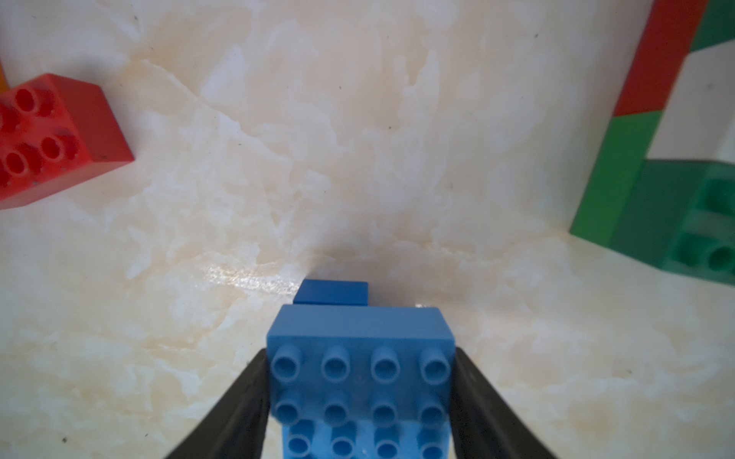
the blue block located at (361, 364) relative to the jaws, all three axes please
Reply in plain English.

0.0 cm to the left, 1.4 cm up and 0.9 cm back, gripper frame.

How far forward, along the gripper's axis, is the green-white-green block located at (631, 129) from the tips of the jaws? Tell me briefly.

The green-white-green block located at (631, 129): 3.9 cm.

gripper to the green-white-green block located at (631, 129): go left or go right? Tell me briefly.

Right, judging by the image.

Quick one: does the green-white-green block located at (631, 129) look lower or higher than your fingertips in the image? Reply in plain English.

In the image, the green-white-green block located at (631, 129) appears higher than the fingertips.

